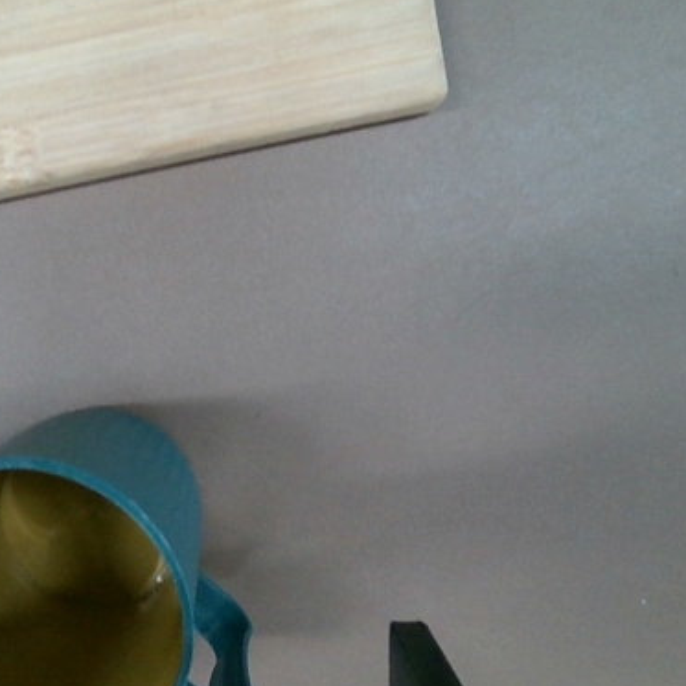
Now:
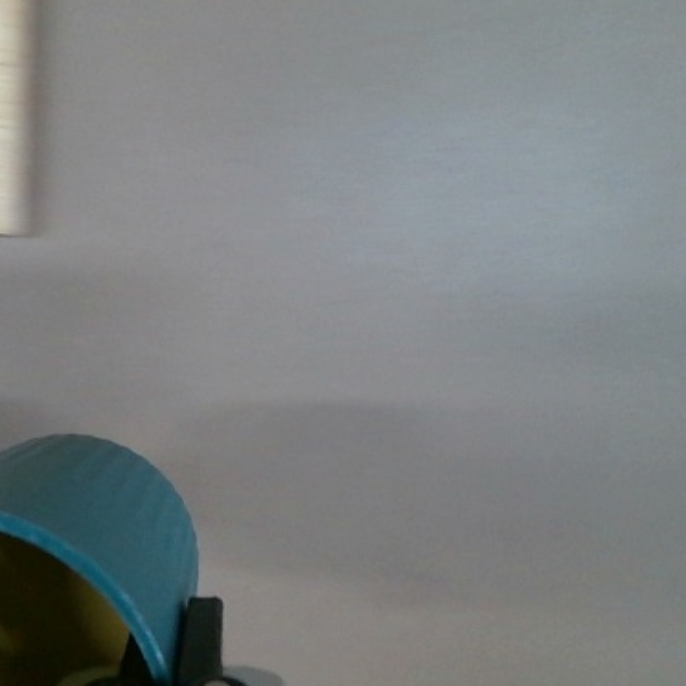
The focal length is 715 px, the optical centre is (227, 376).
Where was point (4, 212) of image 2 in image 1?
[437, 72]
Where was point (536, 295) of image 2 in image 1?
out of view
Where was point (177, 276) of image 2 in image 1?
[631, 110]
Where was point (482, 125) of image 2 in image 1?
out of view
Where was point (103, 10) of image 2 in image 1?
out of view
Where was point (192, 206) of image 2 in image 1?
[631, 21]
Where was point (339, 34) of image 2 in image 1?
out of view
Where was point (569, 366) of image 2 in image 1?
out of view
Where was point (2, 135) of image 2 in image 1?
out of view
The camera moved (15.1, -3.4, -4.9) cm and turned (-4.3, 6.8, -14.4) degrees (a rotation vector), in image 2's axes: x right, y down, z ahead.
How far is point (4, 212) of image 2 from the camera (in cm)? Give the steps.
Same point in image 1: (437, 72)
Lens distortion: small
Without the rotation = (437, 72) rotated by (4.3, -6.8, 14.4) degrees = (428, 71)
Disparity in x = 428 - 4 = 424 px
Pixels from centre = 428 - 227 = 201 px
Depth = (focal length * move right - pixels from centre * move ahead) / disparity = (715 * 15.1 - 201 * (-4.9)) / 424 = (10796.5 - (-984.9)) / 424 = 11781.4 / 424 = 27.8 cm
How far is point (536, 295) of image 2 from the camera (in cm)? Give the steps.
Same point in image 1: out of view, so can't triangulate
Estimated depth ~ 31.0 cm
